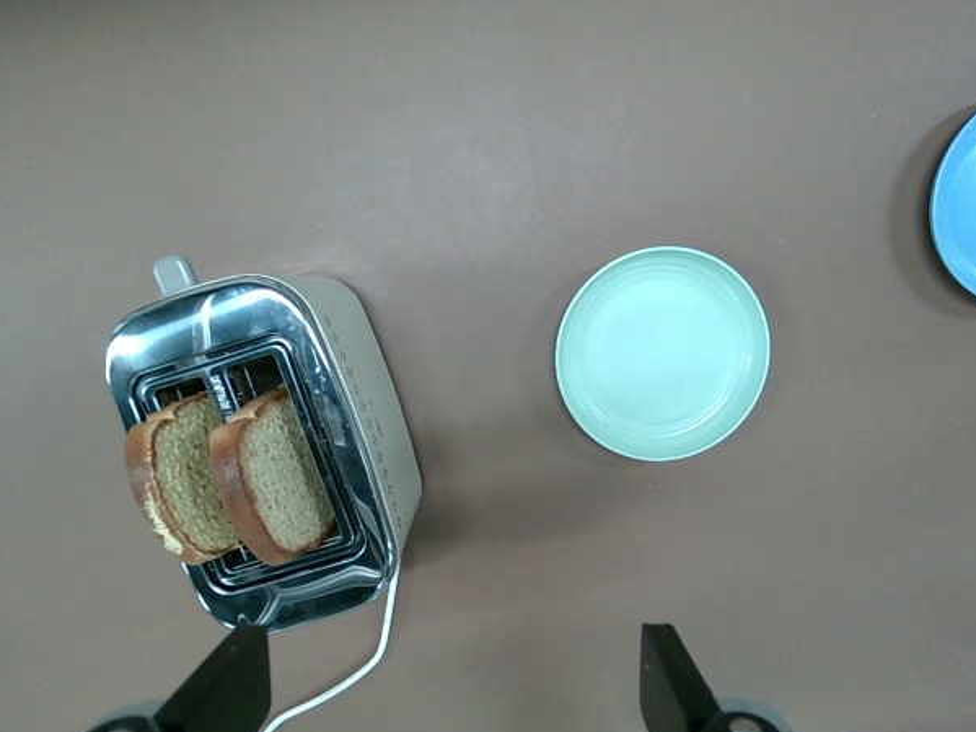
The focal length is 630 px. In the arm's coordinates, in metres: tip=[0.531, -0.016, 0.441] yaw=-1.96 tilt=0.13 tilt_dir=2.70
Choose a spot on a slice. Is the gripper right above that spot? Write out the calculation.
Slice: at (266, 471)
Spot straight below the gripper: (489, 363)
Offset right in the picture ≈ -0.140 m
Offset up in the picture ≈ -0.034 m
Picture right, in the arm's axes = (cos(yaw), sin(yaw)) = (cos(-1.96), sin(-1.96)) = (-0.379, -0.925)
Picture up, in the arm's axes = (-sin(yaw), cos(yaw)) = (0.925, -0.379)
Move = offset right · picture right + offset up · picture up = -0.140 · (-0.379, -0.925) + (-0.034) · (0.925, -0.379) = (0.022, 0.142) m
Target = tip + move = (0.531, -0.016) + (0.022, 0.142) = (0.553, 0.126) m
Distance to move = √(0.022² + 0.142²) = 0.144 m
Lined up (within 0.02 m)? 0.144 ≥ 0.02, so no
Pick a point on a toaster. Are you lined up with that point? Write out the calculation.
Toaster: at (237, 338)
Spot straight below the gripper: (489, 363)
Offset right in the picture ≈ -0.162 m
Offset up in the picture ≈ 0.049 m
Picture right, in the arm's axes = (cos(yaw), sin(yaw)) = (cos(-1.96), sin(-1.96)) = (-0.379, -0.925)
Picture up, in the arm's axes = (-sin(yaw), cos(yaw)) = (0.925, -0.379)
Move = offset right · picture right + offset up · picture up = -0.162 · (-0.379, -0.925) + 0.049 · (0.925, -0.379) = (0.107, 0.131) m
Target = tip + move = (0.531, -0.016) + (0.107, 0.131) = (0.638, 0.115) m
Distance to move = √(0.107² + 0.131²) = 0.169 m
Lined up (within 0.02 m)? 0.169 ≥ 0.02, so no
